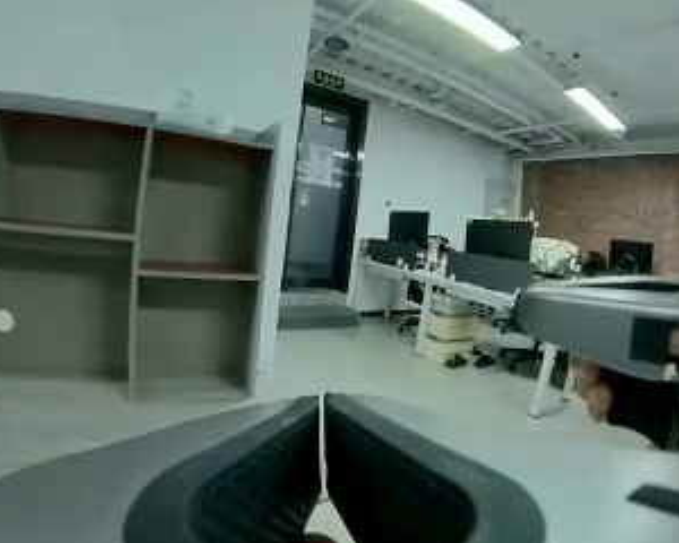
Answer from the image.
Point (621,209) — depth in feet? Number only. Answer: 12.5
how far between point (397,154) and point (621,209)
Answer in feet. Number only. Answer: 10.2
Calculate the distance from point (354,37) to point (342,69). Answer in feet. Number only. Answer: 2.4
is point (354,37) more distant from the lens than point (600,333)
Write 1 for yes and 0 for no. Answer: 1
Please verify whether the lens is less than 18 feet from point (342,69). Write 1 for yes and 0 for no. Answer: 1
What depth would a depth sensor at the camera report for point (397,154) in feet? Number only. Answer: 13.1
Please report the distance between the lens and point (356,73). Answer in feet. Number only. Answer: 10.4
